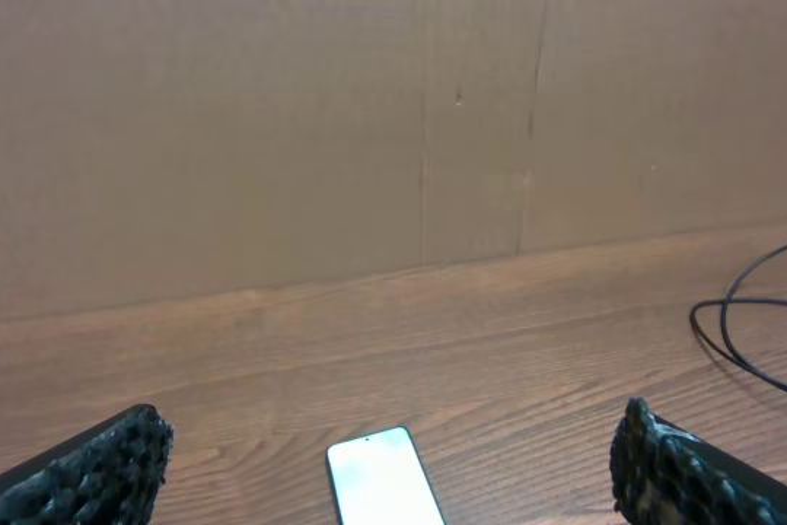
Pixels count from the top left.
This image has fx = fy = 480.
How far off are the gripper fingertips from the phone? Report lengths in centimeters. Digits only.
31.9
